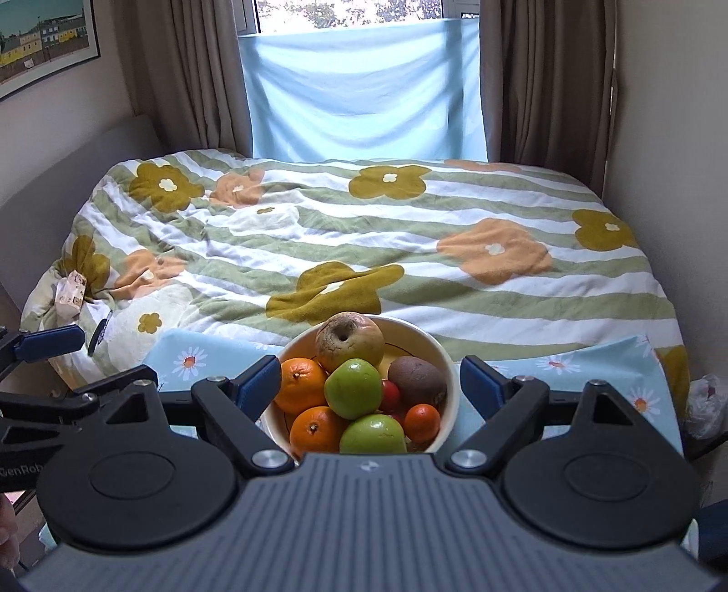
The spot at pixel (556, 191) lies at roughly 1.01 metres from the camera.
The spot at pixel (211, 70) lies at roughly 1.19 metres from the camera.
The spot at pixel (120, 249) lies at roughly 0.89 metres from the camera.
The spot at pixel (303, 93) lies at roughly 1.38 metres from the camera.
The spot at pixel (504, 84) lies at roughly 1.11 metres from the camera.
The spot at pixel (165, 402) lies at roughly 0.08 metres from the camera.
